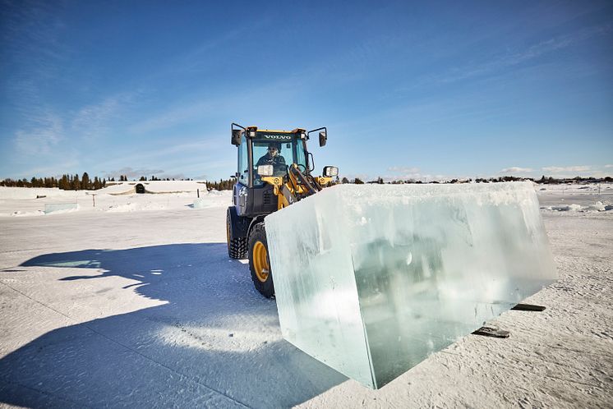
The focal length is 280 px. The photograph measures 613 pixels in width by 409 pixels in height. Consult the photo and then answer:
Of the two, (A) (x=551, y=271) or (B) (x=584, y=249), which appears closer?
(A) (x=551, y=271)

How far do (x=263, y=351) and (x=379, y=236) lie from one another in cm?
143

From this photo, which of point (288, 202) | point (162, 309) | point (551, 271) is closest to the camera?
point (551, 271)

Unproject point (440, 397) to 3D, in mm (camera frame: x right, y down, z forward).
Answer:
(808, 1166, 1678)

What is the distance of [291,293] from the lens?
2.17 meters

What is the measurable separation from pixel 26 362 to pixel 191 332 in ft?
4.10

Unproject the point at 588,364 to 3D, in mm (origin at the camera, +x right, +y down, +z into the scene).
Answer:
(1945, 1101, 1911)

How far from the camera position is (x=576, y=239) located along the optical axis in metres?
6.00

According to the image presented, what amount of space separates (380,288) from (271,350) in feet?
4.08

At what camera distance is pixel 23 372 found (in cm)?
213

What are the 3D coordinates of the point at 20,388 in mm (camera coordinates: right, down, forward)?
(-1997, 1286, 1934)

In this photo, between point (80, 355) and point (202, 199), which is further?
point (202, 199)

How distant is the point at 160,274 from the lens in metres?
4.88

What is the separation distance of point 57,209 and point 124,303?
25748 mm

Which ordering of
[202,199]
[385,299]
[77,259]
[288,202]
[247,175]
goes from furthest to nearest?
[202,199] → [77,259] → [247,175] → [288,202] → [385,299]

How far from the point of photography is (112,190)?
2169 inches

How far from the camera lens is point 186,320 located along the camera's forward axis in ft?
9.71

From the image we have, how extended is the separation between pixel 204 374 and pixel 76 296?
3079mm

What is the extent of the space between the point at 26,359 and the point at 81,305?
4.43 ft

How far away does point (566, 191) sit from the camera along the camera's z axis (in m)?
29.3

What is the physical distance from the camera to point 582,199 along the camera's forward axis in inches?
715

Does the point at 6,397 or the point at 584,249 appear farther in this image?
the point at 584,249

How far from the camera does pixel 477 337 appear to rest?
2314mm
